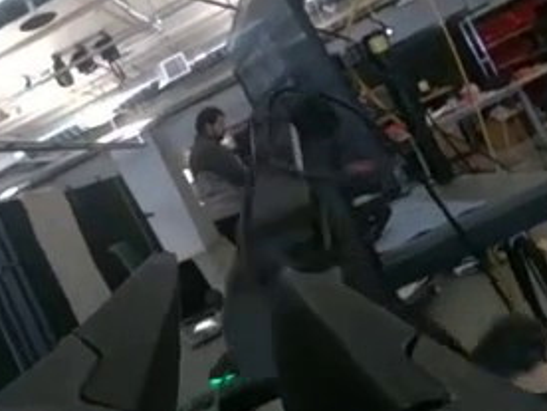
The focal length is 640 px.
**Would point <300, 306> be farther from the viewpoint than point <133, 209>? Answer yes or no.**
No.

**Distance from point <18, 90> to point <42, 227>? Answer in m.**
1.20 m.

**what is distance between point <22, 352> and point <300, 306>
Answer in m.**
0.70 m.

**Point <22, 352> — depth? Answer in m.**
0.71 m.

